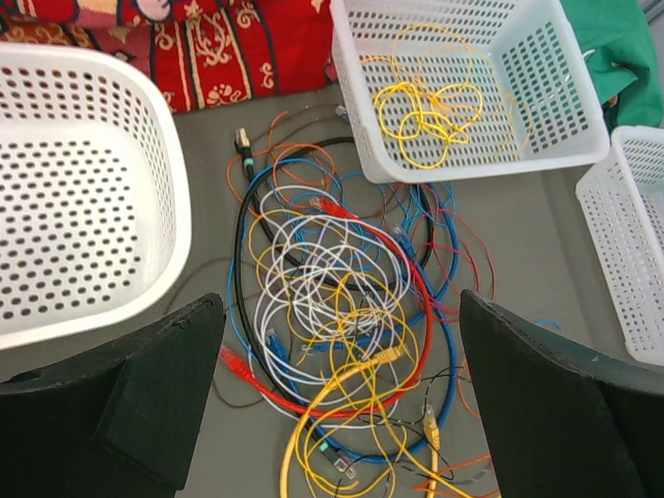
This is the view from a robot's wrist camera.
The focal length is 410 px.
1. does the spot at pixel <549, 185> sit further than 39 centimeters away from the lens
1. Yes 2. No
1. Yes
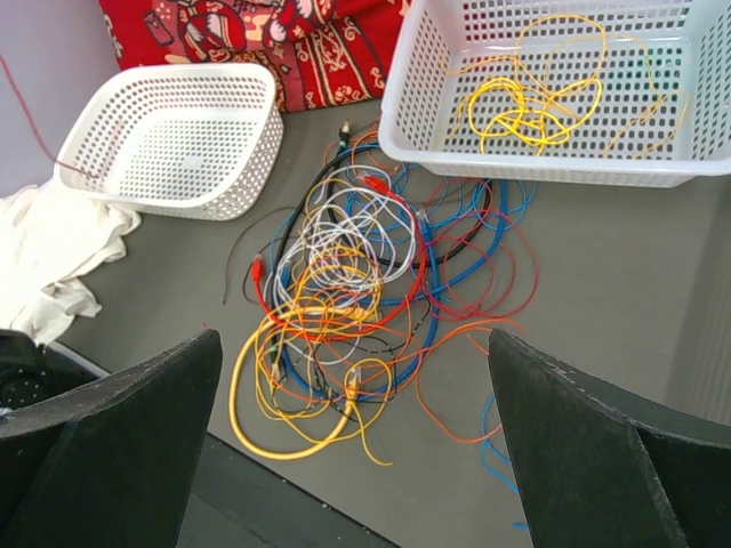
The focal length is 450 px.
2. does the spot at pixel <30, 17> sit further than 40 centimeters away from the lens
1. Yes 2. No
1. Yes
